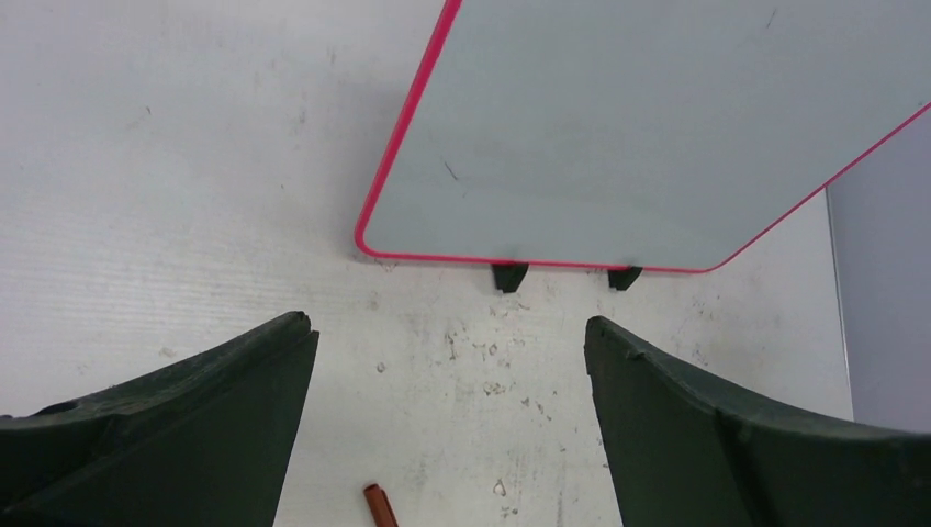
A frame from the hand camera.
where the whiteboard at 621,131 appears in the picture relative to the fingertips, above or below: above
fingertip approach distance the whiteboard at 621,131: 180mm
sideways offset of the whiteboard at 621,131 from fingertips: 105mm right
